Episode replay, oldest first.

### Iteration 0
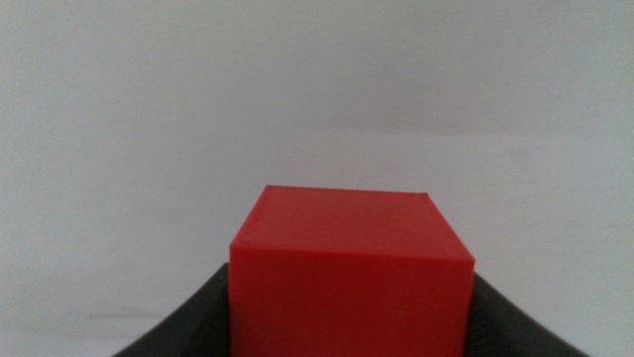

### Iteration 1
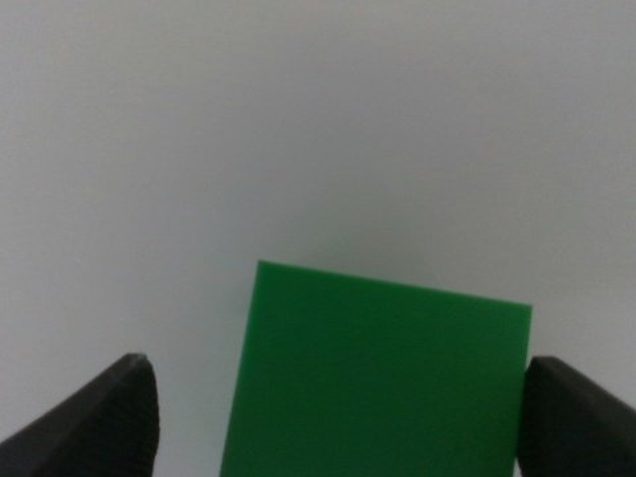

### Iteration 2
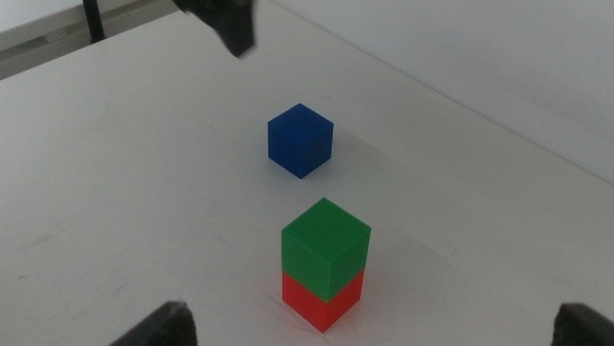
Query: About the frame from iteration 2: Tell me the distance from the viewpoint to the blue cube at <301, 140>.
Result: 0.603 m
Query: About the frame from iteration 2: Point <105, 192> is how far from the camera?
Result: 0.606 m
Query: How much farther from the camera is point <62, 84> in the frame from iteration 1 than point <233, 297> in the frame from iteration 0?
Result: 0.067 m
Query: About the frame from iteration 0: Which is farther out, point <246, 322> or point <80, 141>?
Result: point <80, 141>
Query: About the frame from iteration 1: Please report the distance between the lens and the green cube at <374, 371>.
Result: 0.112 m
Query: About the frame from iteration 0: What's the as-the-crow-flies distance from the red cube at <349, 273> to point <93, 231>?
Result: 0.168 m
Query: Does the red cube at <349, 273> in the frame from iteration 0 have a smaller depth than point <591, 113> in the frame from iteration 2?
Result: yes
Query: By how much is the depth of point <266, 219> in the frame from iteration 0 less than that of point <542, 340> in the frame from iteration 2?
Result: 0.390 m
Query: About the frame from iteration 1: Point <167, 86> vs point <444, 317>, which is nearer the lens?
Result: point <444, 317>
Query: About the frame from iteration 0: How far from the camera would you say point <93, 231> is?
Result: 0.221 m
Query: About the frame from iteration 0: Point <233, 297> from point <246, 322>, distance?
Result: 0.007 m
